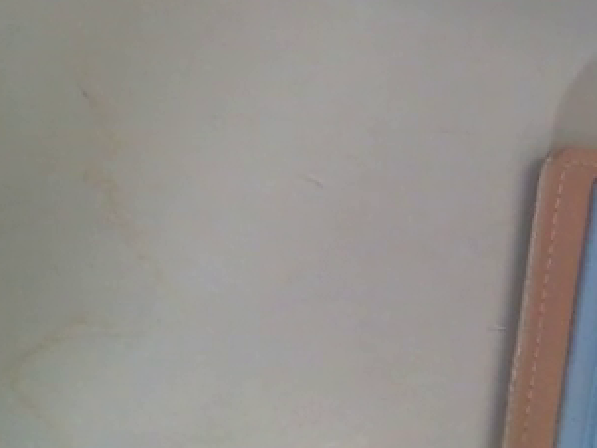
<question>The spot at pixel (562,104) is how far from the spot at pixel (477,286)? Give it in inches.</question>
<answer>1.6 inches.</answer>
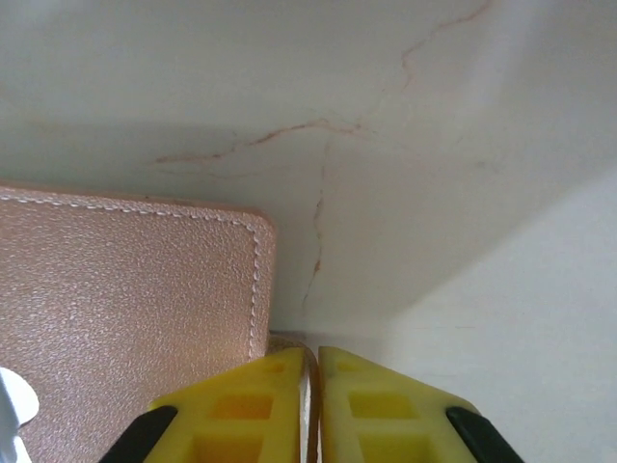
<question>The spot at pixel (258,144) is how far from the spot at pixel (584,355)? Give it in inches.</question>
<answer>4.7 inches.</answer>
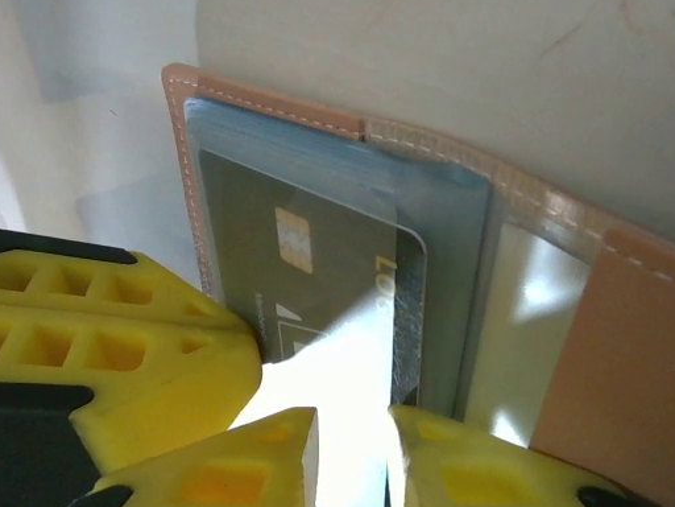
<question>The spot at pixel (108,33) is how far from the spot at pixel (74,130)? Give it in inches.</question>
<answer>2.5 inches.</answer>
